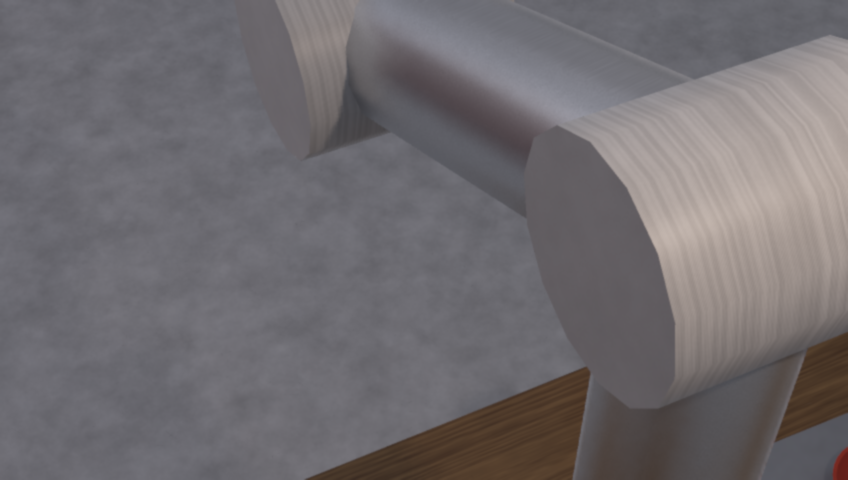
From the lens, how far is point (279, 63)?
71.5cm

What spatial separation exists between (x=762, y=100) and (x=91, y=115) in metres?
2.075

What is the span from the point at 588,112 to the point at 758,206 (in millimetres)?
95

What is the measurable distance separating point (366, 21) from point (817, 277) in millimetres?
279

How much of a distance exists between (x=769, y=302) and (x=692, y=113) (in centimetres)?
6.9

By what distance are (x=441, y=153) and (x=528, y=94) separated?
7.4cm

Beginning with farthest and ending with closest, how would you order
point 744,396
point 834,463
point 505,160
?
point 834,463
point 505,160
point 744,396

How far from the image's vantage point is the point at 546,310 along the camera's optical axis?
2.140 meters

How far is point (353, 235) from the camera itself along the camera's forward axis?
2.247 meters

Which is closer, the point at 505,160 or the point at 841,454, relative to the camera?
the point at 505,160

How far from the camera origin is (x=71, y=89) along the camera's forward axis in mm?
2490

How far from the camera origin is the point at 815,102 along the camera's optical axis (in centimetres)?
49.2

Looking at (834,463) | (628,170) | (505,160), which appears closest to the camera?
(628,170)

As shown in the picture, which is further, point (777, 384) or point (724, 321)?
point (777, 384)

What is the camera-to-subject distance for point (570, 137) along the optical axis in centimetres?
49.3

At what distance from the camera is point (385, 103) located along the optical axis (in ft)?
2.177

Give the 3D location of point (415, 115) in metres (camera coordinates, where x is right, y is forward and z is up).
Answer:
(-0.004, 0.640, 0.056)

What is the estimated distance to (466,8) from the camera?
641 mm

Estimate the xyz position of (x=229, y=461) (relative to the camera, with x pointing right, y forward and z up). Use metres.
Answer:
(-0.267, 1.957, -0.304)

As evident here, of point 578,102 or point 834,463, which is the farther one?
point 834,463

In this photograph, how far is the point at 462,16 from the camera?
2.080ft

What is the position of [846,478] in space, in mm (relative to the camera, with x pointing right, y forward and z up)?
(341, 1150, -192)

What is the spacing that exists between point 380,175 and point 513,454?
3.950ft
